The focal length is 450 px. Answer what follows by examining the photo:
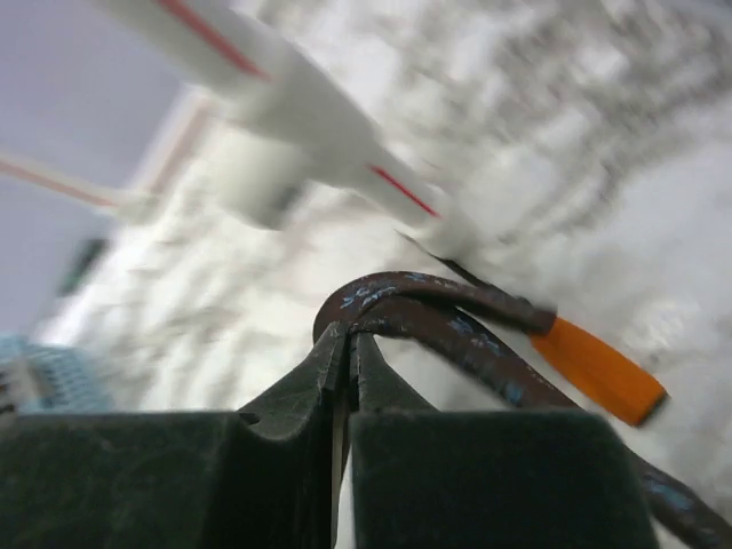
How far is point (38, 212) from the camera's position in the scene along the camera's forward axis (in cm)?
52.8

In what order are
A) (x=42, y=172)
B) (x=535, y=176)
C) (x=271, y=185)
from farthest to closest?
(x=42, y=172), (x=535, y=176), (x=271, y=185)

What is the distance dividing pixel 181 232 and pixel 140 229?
0.093 metres

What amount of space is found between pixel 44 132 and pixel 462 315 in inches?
19.33

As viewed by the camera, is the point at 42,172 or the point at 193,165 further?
the point at 193,165

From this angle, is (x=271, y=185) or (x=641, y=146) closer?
(x=271, y=185)

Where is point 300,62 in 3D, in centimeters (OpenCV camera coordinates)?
(-2.3, -7.1, 14.7)

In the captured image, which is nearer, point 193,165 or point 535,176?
point 535,176

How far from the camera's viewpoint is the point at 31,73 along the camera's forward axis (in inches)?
17.02

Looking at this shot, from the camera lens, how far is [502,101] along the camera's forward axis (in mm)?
305

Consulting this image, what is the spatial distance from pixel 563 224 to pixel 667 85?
0.095 m

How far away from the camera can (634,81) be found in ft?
0.849

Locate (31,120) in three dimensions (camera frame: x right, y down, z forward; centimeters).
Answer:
(-34.8, -16.1, 45.5)

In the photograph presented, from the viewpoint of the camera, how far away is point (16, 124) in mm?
449

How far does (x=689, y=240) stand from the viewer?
0.734 ft

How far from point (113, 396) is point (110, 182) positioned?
0.831ft

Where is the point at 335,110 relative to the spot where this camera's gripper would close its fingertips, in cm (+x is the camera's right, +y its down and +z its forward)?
(-0.7, -8.1, 1.4)

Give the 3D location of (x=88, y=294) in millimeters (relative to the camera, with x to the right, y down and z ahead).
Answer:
(-369, 22, 582)

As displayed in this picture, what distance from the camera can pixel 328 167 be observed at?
6.91 inches

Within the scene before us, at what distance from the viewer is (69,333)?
585mm

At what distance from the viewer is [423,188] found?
0.235 meters

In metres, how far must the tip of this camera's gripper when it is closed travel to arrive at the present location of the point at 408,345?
0.155

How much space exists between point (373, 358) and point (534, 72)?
0.267 m

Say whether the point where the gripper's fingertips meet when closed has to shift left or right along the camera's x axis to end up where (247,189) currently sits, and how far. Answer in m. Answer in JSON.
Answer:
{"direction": "left", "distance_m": 0.038}

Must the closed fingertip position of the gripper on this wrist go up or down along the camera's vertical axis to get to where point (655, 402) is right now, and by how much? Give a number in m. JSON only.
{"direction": "down", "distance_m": 0.038}

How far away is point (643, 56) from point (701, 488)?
23.2cm

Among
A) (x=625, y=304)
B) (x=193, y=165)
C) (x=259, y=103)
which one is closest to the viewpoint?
(x=259, y=103)
